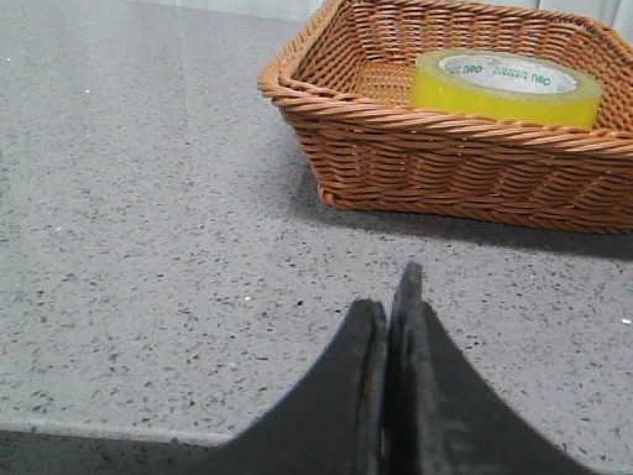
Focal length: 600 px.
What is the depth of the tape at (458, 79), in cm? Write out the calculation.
True span ≈ 10.3 cm
Opposite edges: (416, 74), (601, 98)
Apparent span = √((601 - 416)² + (98 - 74)²) = 187 px
Distance = focal length × true span / apparent span = 600 × 10.3 / 187 = 33.0 cm
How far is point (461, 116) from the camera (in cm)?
26.7
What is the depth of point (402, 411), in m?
0.092
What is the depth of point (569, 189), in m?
0.295
